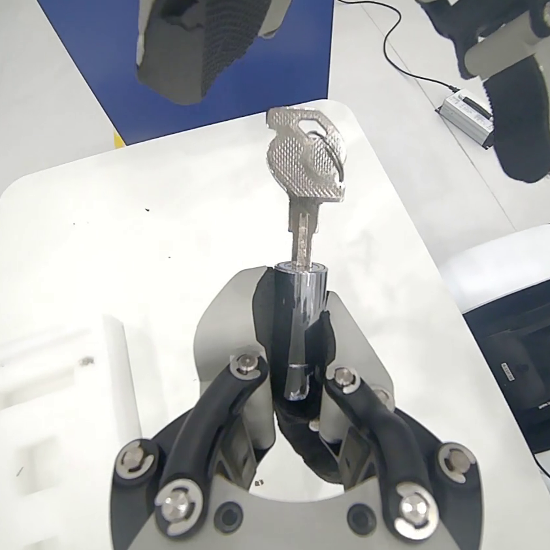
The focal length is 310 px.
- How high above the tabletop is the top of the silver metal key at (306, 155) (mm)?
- It reaches 300 millimeters.
